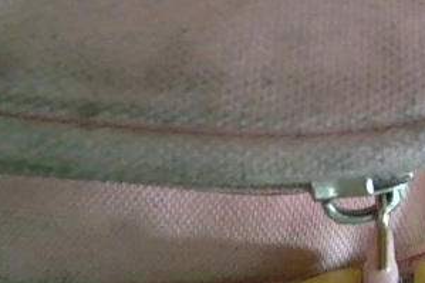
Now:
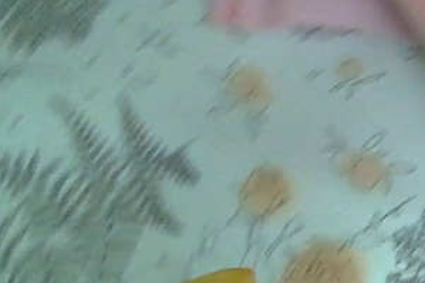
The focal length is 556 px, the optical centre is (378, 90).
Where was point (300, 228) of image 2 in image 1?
out of view
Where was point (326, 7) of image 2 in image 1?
out of view
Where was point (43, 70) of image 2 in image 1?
out of view
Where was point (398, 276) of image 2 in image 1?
out of view
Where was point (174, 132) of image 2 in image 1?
out of view
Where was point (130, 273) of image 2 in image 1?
out of view
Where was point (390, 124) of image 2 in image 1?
out of view
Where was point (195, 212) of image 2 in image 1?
out of view
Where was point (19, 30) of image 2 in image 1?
out of view
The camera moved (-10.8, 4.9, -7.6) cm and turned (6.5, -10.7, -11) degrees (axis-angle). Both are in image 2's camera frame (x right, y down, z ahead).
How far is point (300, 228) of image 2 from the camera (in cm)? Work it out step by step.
In image 1: out of view, so can't triangulate
Estimated depth ≈ 20.3 cm
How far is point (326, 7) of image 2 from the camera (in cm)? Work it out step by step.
In image 1: out of view, so can't triangulate
Estimated depth ≈ 23.2 cm
